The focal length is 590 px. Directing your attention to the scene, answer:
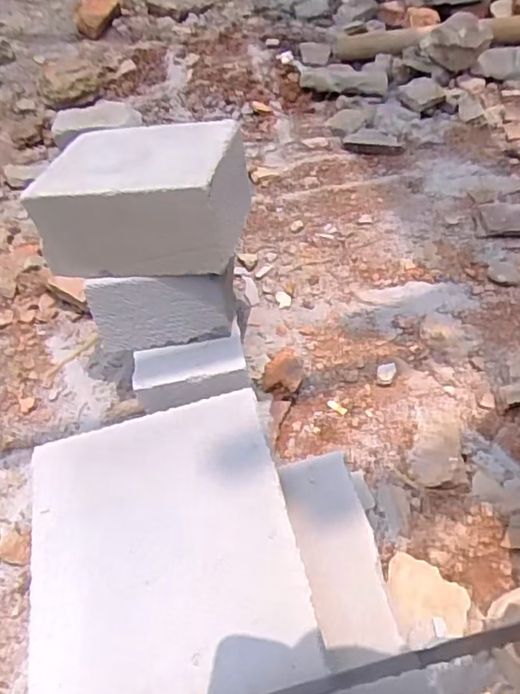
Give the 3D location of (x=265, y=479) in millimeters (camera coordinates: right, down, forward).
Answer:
(4, 102, 450)

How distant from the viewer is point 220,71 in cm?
123.9

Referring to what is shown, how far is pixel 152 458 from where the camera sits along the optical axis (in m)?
0.48

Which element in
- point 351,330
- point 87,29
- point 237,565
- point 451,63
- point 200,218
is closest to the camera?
point 237,565

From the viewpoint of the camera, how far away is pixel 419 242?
88.8 centimetres

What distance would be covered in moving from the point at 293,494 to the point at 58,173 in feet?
1.24

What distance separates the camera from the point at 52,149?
3.843 feet

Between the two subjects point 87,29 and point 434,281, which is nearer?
point 434,281

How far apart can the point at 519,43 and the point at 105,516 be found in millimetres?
1286

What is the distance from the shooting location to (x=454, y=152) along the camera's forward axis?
1.06 m

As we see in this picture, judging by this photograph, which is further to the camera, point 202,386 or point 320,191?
point 320,191

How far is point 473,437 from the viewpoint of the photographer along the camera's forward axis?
0.67 meters

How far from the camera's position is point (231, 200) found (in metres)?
0.58

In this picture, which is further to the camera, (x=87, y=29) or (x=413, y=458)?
(x=87, y=29)

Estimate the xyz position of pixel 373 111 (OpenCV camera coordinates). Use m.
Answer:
(0.226, -0.469, 1.166)

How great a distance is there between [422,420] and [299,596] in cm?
34.3

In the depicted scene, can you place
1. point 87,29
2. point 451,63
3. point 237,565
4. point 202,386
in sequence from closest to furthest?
point 237,565 → point 202,386 → point 451,63 → point 87,29

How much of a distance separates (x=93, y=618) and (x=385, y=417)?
0.41 metres

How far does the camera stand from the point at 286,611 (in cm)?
39.6

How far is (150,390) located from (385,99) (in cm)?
93.7

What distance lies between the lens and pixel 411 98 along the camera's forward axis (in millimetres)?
1151

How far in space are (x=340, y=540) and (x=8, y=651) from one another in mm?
345

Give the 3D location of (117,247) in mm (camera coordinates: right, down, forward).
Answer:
(-140, -98, 577)
